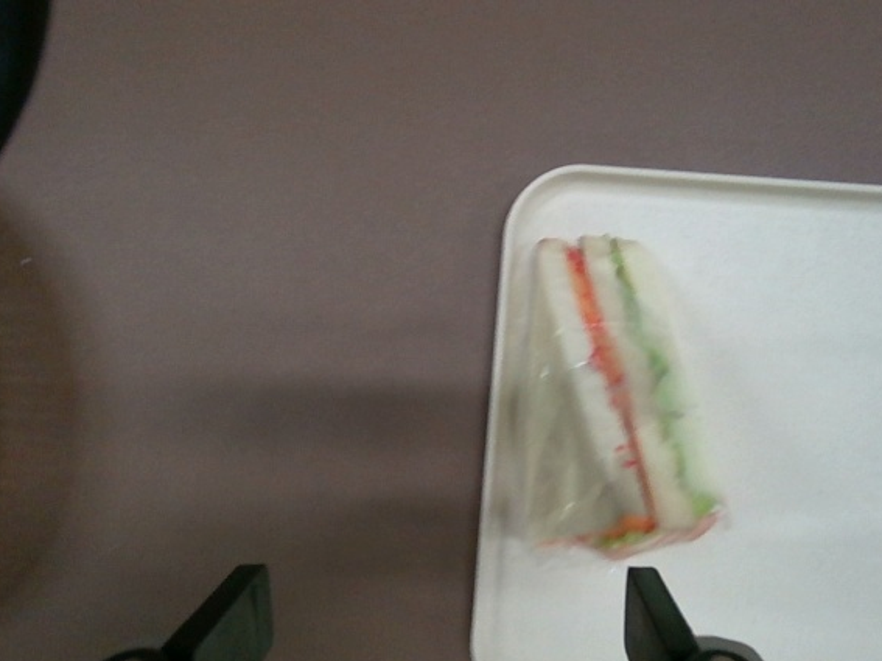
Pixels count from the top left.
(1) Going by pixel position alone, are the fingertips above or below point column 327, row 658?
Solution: In the image, the fingertips are above point column 327, row 658.
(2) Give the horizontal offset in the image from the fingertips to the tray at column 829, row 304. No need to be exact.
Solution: About 7 in to the right, I think.
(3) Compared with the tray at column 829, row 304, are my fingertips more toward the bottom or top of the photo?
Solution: The fingertips are nearer the bottom of the photo than the tray at column 829, row 304.
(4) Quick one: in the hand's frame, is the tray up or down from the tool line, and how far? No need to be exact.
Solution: It's 3 in up.
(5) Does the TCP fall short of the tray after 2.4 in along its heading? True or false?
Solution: true
